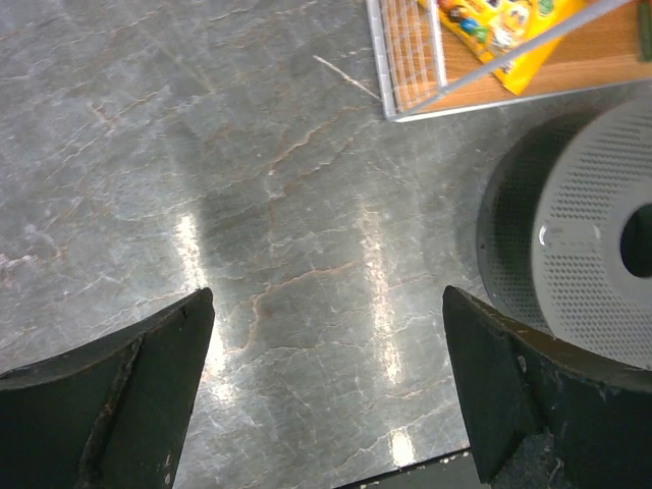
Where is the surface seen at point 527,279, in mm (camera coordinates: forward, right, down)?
(292, 143, 25)

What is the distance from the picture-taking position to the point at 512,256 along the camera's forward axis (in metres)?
0.330

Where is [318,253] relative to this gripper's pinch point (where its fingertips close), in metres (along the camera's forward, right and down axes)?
(0.147, -0.008, -0.014)

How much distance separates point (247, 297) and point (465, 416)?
195 millimetres

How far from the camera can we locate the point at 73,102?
249 mm

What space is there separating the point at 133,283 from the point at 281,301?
10.2 centimetres

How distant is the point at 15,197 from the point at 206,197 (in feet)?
0.380

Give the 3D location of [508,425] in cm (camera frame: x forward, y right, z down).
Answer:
(9.4, 4.2, 4.3)

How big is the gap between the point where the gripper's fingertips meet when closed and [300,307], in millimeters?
153

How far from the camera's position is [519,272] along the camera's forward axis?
1.049 ft

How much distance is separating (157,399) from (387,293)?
229 mm

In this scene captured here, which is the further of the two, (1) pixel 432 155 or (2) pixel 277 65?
(1) pixel 432 155

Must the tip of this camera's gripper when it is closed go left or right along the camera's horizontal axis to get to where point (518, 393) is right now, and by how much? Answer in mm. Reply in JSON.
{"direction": "right", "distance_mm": 44}

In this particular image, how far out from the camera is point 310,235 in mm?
293

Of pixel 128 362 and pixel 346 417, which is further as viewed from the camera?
pixel 346 417

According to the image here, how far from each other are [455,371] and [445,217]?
0.199 meters

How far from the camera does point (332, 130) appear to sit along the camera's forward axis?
0.942ft

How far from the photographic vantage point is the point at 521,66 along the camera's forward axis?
0.283 m

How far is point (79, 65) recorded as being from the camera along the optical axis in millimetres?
247

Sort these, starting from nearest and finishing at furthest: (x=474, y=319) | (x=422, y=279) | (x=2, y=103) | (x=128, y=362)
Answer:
(x=128, y=362) → (x=474, y=319) → (x=2, y=103) → (x=422, y=279)

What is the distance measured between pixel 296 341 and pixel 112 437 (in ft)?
0.735

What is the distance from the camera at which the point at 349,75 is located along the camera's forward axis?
0.934 ft

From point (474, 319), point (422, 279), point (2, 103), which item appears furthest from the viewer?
point (422, 279)

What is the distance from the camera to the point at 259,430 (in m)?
0.304

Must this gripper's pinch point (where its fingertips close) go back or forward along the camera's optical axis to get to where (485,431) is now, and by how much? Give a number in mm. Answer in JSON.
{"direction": "back", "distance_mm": 41}

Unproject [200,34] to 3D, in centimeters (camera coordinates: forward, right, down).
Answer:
(26.0, -8.7, -13.9)

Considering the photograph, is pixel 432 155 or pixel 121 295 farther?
pixel 432 155
